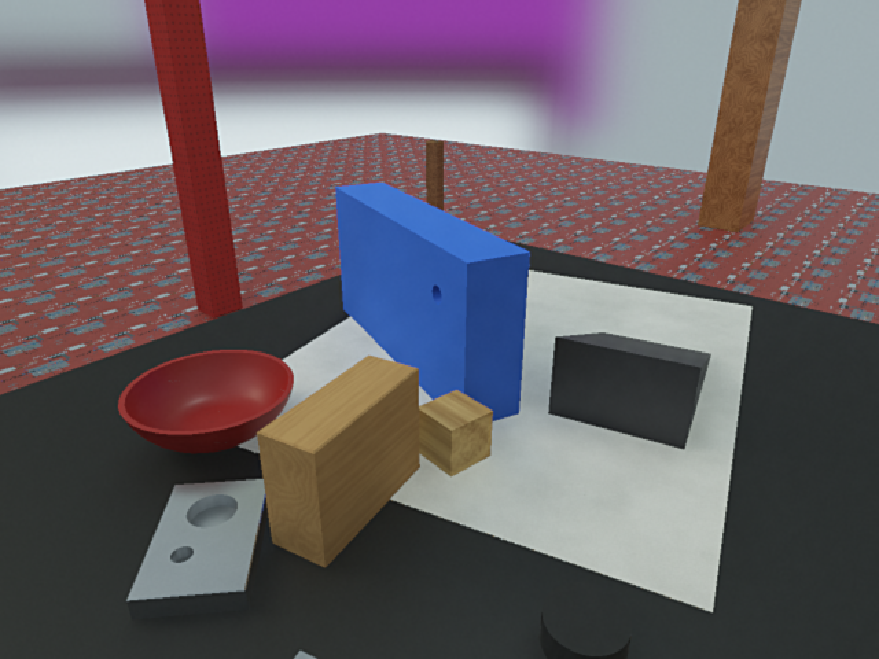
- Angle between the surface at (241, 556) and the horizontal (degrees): 0
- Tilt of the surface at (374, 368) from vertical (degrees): 90
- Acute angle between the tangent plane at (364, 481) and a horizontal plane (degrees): 90
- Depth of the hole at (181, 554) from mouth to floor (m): 0.006
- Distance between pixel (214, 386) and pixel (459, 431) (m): 0.164
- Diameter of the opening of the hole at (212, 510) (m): 0.022
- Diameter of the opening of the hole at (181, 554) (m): 0.009
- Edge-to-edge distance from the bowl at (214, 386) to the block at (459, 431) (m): 0.071
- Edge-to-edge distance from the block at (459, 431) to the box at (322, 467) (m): 0.008
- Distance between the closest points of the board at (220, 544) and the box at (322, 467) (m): 0.005
